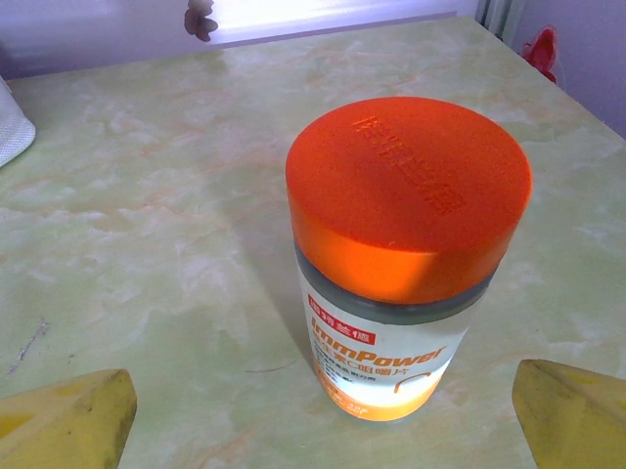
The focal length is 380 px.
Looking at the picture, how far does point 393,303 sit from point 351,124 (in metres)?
0.042

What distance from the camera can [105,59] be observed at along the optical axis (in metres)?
0.390

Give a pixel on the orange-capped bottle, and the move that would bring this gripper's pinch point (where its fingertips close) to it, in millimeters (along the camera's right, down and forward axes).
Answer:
(406,254), offset (14, -33, -27)

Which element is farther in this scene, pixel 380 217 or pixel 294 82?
pixel 294 82

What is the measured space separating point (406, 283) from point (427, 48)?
1.153 ft

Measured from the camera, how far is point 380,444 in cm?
14.4

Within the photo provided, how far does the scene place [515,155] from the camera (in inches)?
3.11

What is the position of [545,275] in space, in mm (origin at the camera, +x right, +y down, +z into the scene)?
(114, 20, 188)

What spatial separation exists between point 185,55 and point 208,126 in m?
0.137

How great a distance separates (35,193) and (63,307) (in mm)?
104

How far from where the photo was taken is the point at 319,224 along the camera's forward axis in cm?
7.0

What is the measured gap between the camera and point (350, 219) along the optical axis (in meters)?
0.070

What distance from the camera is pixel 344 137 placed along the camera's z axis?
0.281 ft

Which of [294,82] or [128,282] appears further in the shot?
[294,82]

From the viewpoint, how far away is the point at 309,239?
7.8 cm

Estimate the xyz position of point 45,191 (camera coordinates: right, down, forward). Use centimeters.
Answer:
(-18.0, -2.9, 25.1)

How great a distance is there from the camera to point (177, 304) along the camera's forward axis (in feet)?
0.621

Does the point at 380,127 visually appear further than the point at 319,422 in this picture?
No
